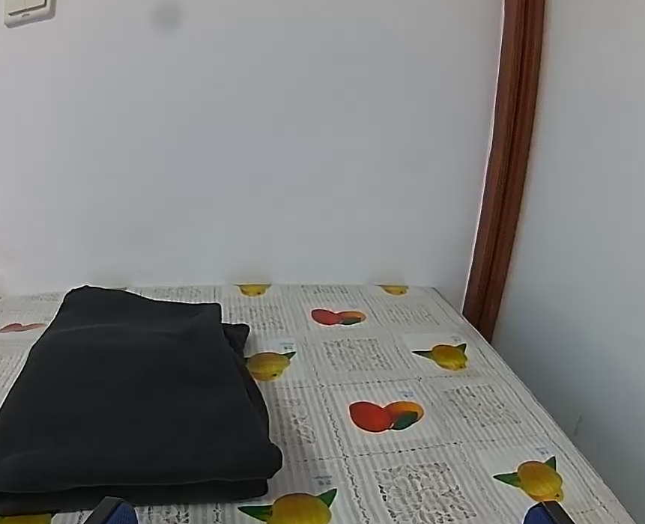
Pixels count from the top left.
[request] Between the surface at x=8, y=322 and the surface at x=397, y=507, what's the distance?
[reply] ~0.645 meters
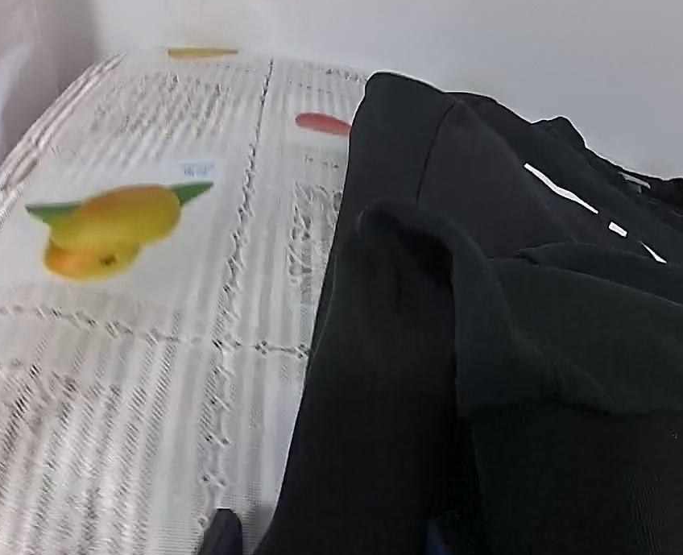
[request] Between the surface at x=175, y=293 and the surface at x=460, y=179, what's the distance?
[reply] ~0.161 meters
